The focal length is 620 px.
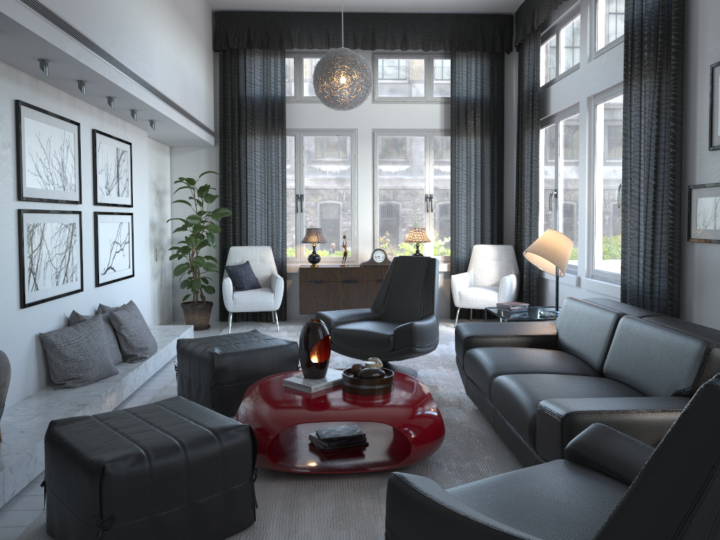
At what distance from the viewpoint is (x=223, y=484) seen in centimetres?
211

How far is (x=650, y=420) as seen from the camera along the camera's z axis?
2128 millimetres

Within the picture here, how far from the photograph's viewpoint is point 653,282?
3.81m

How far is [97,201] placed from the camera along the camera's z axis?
169 inches

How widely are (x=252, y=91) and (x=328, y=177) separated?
122 centimetres

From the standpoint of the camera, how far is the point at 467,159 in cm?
672

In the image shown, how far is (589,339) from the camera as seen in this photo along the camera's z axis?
329 centimetres

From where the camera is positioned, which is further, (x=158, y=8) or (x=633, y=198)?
(x=158, y=8)

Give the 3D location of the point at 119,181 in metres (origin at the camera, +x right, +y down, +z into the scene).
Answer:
(-1.84, -0.49, 4.77)

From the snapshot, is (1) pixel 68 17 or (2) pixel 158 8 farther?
(2) pixel 158 8

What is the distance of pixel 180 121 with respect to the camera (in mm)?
5166

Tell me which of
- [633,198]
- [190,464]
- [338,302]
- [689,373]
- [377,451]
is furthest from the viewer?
[338,302]

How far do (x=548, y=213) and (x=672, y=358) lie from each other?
3.76m

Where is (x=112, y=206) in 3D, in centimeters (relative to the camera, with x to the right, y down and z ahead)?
(-184, -29, 461)

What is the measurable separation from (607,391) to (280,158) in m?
4.70

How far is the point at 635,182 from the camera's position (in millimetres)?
4041

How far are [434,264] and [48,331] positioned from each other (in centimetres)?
257

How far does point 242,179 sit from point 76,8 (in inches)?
142

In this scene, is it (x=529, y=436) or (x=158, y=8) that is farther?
(x=158, y=8)

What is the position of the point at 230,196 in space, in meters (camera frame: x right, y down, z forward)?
(-1.38, -0.51, 6.61)

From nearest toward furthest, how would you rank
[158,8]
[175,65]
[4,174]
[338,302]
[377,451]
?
1. [377,451]
2. [4,174]
3. [158,8]
4. [175,65]
5. [338,302]

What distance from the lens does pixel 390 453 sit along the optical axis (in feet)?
9.43

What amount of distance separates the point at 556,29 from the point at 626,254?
2.66m
